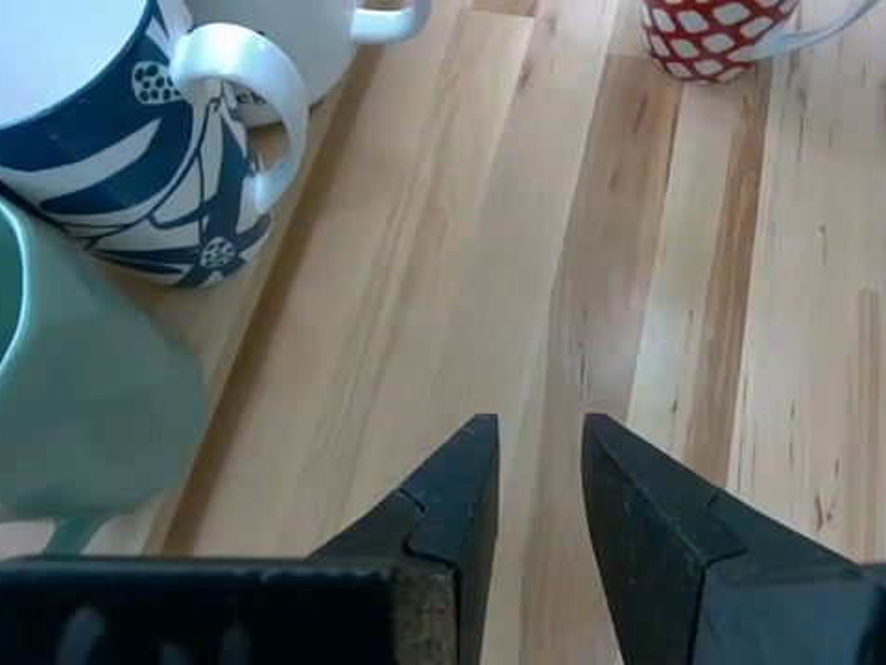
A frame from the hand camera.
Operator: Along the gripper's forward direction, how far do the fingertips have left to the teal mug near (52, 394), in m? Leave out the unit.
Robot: 0.033
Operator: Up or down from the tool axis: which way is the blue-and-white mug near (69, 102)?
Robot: up
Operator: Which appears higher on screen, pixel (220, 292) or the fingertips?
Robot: pixel (220, 292)
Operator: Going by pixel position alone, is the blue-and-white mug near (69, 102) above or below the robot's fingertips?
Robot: above
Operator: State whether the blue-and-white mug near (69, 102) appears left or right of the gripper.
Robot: left
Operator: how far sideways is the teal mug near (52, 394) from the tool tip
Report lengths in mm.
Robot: left 117
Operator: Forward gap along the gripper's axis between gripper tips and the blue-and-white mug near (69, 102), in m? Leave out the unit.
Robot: 0.059
